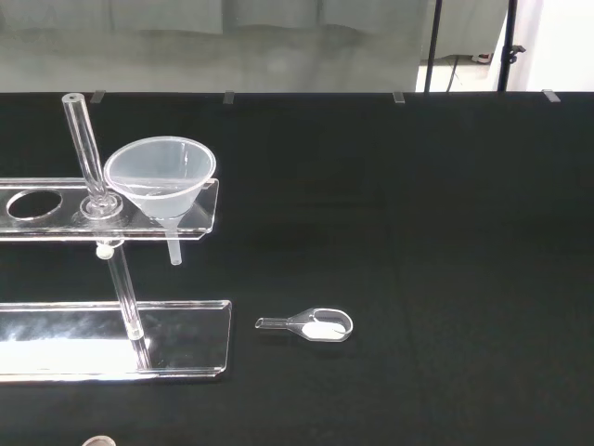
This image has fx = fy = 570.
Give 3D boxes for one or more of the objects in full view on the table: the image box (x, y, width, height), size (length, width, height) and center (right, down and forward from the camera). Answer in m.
clear glass scoop: [255, 308, 98, 34]; [0.103, 0.028, 0.019]; [0.007, 0.111, 0.617] m

